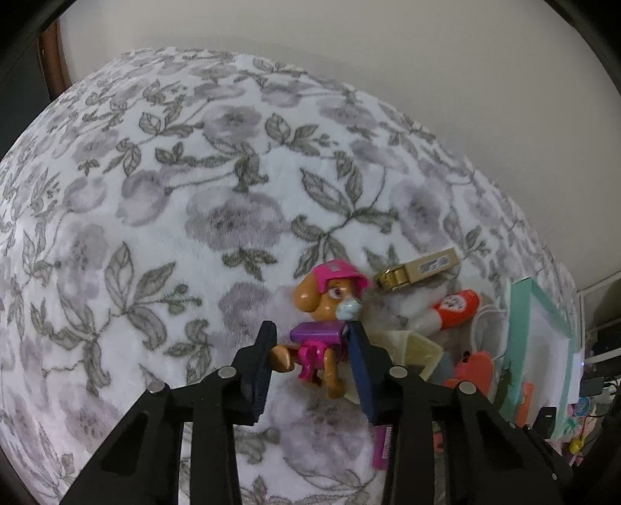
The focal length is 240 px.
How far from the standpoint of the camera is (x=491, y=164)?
0.286 metres

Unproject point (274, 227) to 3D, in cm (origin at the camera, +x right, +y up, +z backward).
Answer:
(-2.5, 2.9, -16.9)

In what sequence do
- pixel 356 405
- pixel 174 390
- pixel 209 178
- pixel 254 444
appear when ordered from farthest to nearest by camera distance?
pixel 209 178, pixel 356 405, pixel 254 444, pixel 174 390

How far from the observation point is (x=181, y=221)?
0.154m

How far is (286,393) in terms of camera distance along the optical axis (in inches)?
5.18

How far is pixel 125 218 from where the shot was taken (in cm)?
14.2

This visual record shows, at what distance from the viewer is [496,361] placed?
0.575 ft

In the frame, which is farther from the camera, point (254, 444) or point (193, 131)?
point (193, 131)

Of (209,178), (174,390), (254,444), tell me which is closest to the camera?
(174,390)

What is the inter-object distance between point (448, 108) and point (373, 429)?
40.7cm

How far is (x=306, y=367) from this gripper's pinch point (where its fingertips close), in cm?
2.4

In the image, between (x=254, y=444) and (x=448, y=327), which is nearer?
(x=254, y=444)

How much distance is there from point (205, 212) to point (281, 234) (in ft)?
0.197

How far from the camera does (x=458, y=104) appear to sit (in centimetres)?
24.1

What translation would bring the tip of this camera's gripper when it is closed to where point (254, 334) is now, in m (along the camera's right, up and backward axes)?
(-0.034, -0.006, -0.010)

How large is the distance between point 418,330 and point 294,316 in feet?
0.289

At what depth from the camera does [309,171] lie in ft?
0.636

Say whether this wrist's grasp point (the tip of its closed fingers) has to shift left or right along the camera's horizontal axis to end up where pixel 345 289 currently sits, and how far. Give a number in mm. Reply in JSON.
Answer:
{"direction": "right", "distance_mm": 20}

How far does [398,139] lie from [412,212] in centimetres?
11.3

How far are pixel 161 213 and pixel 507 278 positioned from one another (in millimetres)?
362

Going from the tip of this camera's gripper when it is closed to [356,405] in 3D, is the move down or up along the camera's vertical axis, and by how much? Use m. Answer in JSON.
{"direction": "down", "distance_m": 0.057}

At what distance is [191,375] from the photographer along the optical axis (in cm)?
12.2

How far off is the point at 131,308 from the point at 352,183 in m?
0.200

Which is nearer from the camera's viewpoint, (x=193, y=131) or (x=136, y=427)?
(x=136, y=427)

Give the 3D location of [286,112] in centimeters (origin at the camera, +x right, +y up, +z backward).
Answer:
(-2.5, 16.9, -22.1)

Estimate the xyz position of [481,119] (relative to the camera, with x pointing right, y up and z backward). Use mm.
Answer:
(260, 225, -239)

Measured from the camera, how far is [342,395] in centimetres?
10.7
